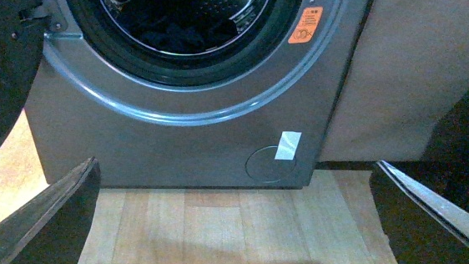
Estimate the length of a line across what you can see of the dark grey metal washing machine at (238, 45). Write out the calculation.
Real size: about 52.6 cm
Endpoints: (44, 45), (354, 45)
Size in the image = 354 - 44 = 310 px
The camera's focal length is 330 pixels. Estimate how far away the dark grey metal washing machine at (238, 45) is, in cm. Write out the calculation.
Depth = focal length * real size / size in the image = 330 * 52.6 / 310 = 56.0 cm
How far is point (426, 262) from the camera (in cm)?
7.8
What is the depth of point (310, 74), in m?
0.611
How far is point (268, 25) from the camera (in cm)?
60.3
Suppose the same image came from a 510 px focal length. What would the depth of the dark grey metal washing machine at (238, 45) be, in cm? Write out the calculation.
Depth = focal length * real size / size in the image = 510 * 52.6 / 310 = 86.5 cm
